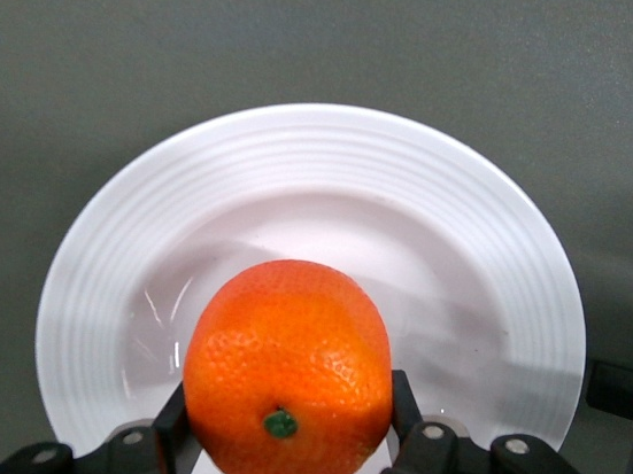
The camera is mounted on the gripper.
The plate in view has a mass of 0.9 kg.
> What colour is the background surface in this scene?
It is a plain dark grey surface.
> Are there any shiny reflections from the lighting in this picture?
Yes, there are bright glints of light on the glossy surfaces.
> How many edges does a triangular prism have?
A triangular prism has nine edges.
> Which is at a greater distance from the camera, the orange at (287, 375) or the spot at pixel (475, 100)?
The spot at pixel (475, 100)
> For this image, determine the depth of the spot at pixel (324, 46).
177mm
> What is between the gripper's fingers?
An orange citrus fruit with a small green stem end is between them.
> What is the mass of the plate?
The plate has a mass of 0.9 kg.
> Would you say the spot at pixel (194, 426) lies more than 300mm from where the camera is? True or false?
False
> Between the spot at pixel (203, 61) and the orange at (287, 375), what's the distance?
129mm
